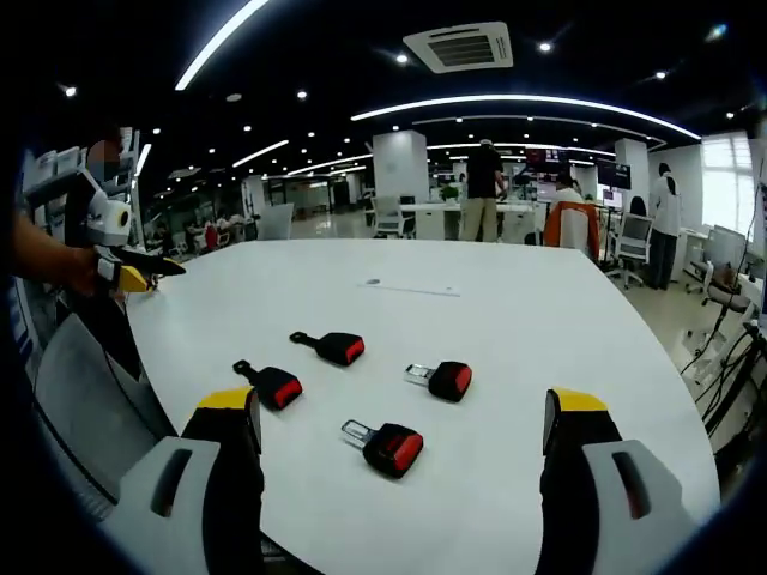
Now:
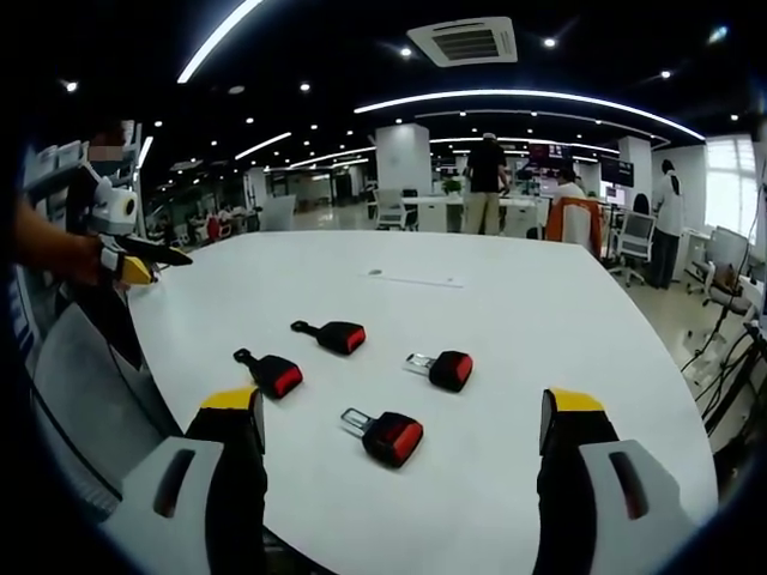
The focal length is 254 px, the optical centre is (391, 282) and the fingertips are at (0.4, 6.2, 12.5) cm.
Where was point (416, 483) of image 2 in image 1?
[416, 492]
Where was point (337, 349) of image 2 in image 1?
[336, 360]
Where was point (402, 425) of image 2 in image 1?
[402, 437]
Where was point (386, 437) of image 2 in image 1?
[387, 449]
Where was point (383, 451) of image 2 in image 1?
[384, 462]
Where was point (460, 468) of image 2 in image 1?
[461, 478]
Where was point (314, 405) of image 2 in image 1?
[314, 417]
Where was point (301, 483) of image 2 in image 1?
[301, 493]
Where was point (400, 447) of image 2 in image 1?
[401, 458]
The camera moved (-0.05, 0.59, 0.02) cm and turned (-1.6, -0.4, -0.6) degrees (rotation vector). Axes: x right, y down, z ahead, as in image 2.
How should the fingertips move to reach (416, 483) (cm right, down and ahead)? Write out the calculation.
In image 1: (416, 492)
Lens distortion: too large to triangulate
Depth by eye ≈ 17.8 cm
Right of the camera ≈ 2.3 cm
Down from the camera ≈ 18.5 cm
From the fingertips = (right, down, depth) − fingertips = (2.3, 18.5, 17.8) − (0.4, 6.2, 12.5) = (1.9, 12.3, 5.3) cm
Between the fingers? no
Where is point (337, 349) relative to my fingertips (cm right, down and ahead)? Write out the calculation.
In image 1: (336, 360)
Lens distortion: small
With the camera's turn undone = (336, 360) rotated by (1.6, 0.4, 0.6) degrees = (338, 352)
Parallax in y = 352 − 349 = 3 px, too small to triangulate
Depth by eye ≈ 37.6 cm
Right of the camera ≈ -8.4 cm
Down from the camera ≈ 10.4 cm
From the fingertips = (right, down, depth) − fingertips = (-8.4, 10.4, 37.6) − (0.4, 6.2, 12.5) = (-8.8, 4.2, 25.1) cm
Between the fingers? no
